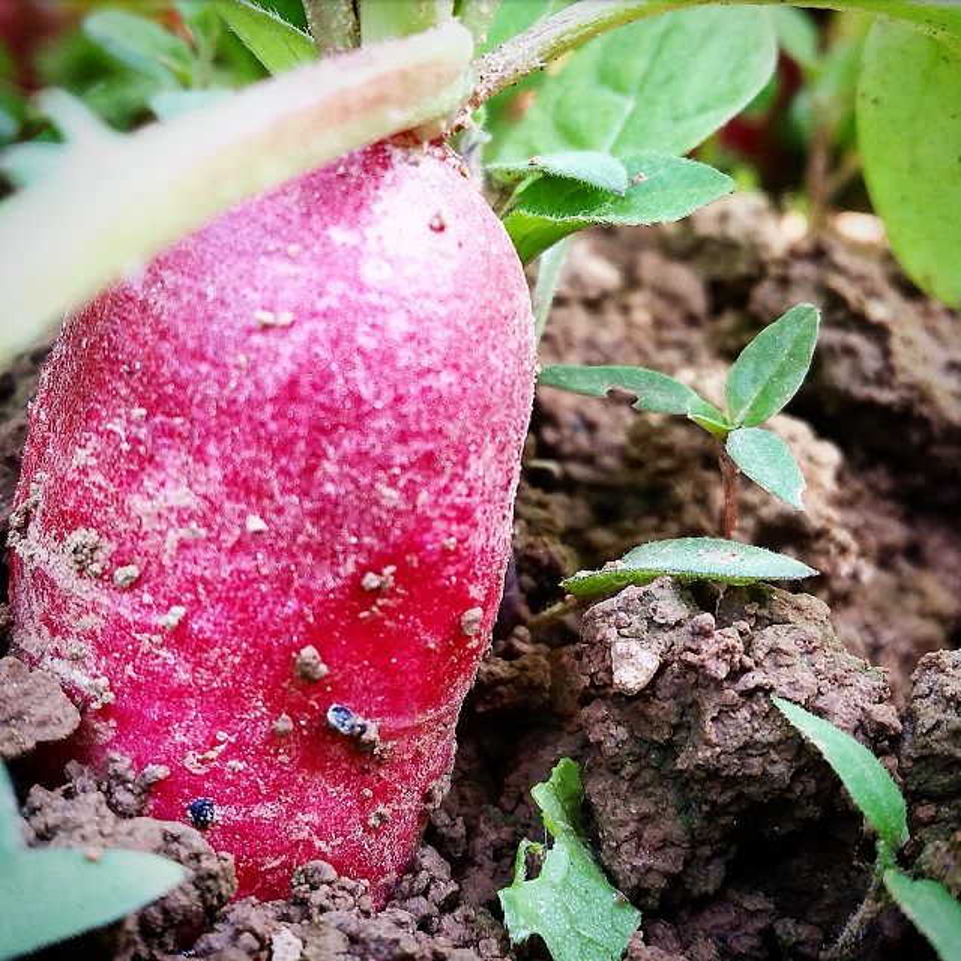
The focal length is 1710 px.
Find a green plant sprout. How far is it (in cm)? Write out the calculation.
Pixel: (736, 451)
Edge pixels: (673, 571), (802, 304)
Apparent size = √((802 − 673)² + (571 − 304)²) = 297 px
Real size ≈ 2.7 cm
Depth = focal length × real size / apparent size = 1710 × 2.7 / 297 = 15.5 cm
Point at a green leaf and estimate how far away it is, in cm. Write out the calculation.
Pixel: (649, 87)
Edge pixels: (493, 144), (775, 39)
Apparent size = √((775 − 493)² + (144 − 39)²) = 301 px
Real size ≈ 3.2 cm
Depth = focal length × real size / apparent size = 1710 × 3.2 / 301 = 18.2 cm
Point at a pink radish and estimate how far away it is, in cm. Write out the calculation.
Pixel: (283, 511)
Edge pixels: (241, 889), (361, 150)
Apparent size = √((361 − 241)² + (889 − 150)²) = 749 px
Real size ≈ 5.8 cm
Depth = focal length × real size / apparent size = 1710 × 5.8 / 749 = 13.2 cm
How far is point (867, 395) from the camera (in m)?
0.201
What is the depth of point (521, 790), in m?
0.153
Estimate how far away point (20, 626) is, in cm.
14.0
